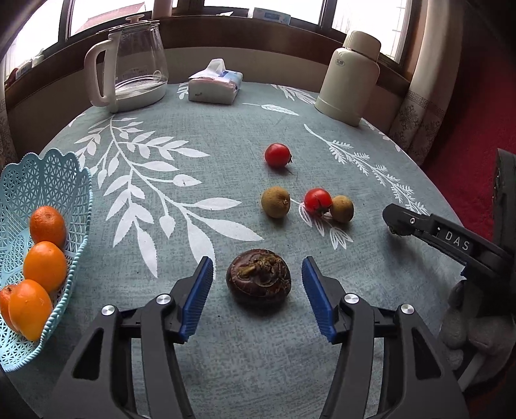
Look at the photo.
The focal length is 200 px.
Of the two upright gridlines in a rule-of-thirds overlay, which one, right or left, is more distant from the kettle?
1: left
2: right
Answer: 2
If each object's y is its pixel distance from the top edge of the image, which is nearer zero, the kettle or the tomato at (x=277, y=155)?
1: the kettle
2: the tomato
Answer: 1
A tray lid slides in from the camera's right side. Which is hidden last: the brown fruit at (x=276, y=202) or the kettle?
1: the kettle
2: the brown fruit
Answer: 1
